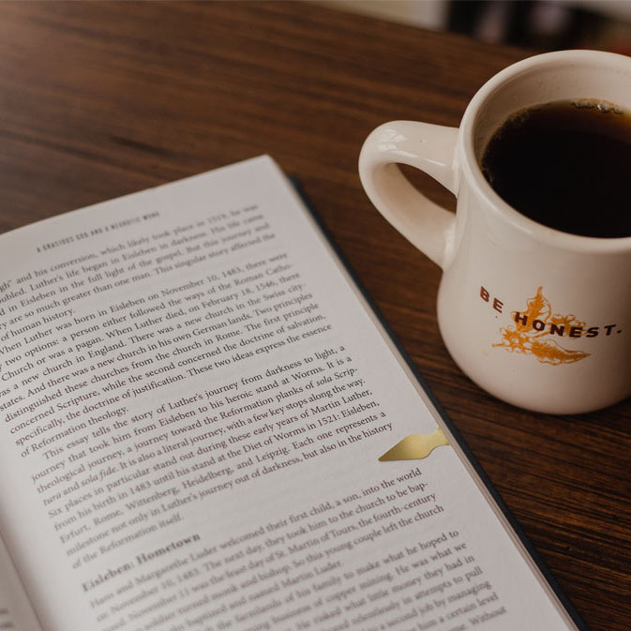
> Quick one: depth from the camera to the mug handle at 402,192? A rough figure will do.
43 centimetres
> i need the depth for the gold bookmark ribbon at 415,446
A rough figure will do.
41 centimetres
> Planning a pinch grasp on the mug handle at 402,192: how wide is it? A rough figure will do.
3 centimetres
